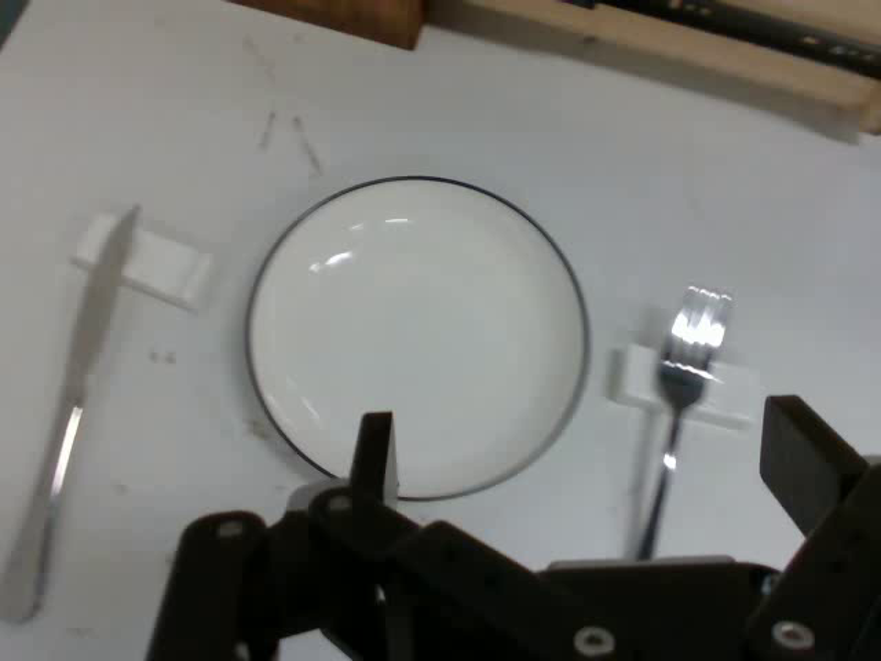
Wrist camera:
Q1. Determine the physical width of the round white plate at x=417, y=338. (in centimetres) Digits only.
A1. 18.4

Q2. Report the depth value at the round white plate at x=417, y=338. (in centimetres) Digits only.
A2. 46.8

